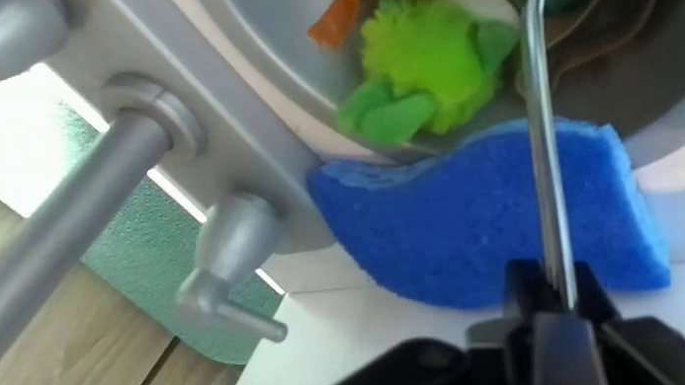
measured depth of the spot at pixel [655, 365] (inches): 4
lens-to-blue sponge at [466, 214] distance (inches): 9
the spot at pixel [352, 120] distance to camera (inches): 9
